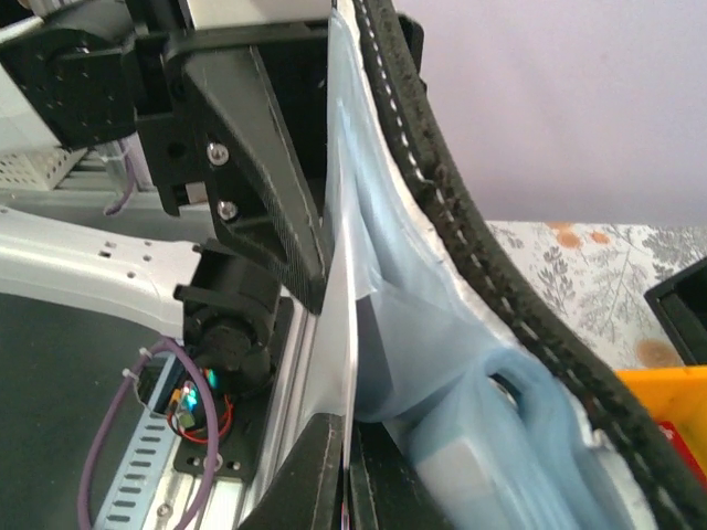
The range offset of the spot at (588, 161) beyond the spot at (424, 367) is 52.7cm.
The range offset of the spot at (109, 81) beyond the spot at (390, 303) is 14.1cm.
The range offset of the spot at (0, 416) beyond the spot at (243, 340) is 7.9cm.
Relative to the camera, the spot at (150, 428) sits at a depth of 42.3cm.
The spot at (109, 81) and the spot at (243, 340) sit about 20.0cm from each other.
